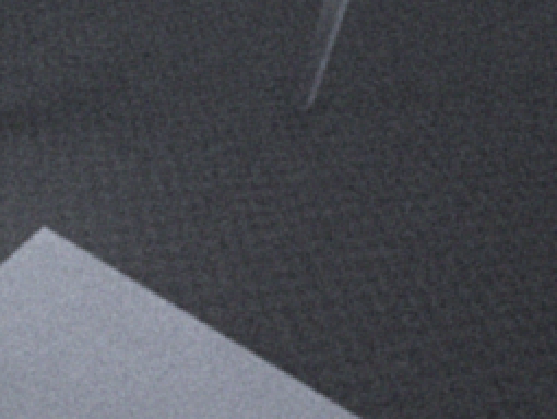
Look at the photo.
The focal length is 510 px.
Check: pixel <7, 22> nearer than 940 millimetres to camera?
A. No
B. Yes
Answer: A
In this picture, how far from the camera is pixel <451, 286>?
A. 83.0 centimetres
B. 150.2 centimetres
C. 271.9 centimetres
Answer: B
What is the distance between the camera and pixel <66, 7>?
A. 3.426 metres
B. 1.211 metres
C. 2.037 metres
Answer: C
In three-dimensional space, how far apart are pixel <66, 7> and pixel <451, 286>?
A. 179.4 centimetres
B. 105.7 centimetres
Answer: A
